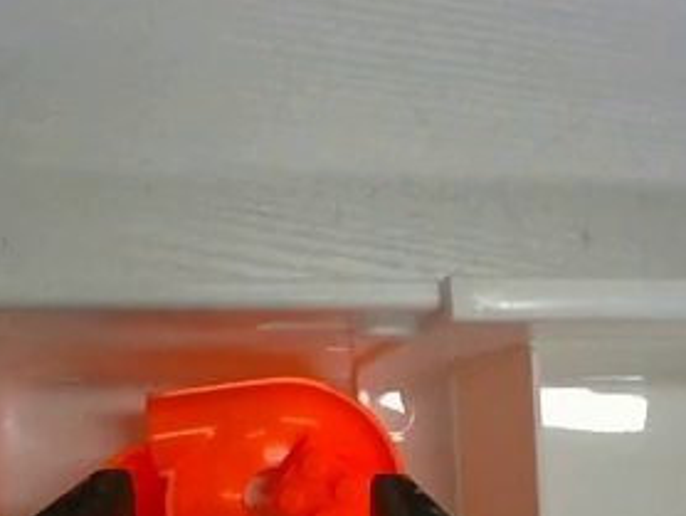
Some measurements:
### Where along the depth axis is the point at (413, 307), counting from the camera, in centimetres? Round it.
15 cm.

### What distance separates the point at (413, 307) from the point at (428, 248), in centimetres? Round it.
7 cm.

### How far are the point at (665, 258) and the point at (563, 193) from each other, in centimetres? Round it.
3 cm.

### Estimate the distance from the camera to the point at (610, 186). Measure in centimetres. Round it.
23 cm.

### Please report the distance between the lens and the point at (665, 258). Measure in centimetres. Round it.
23 cm.

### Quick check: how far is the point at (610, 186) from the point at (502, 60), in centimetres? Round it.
4 cm.

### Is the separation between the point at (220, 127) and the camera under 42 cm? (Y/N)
Y.

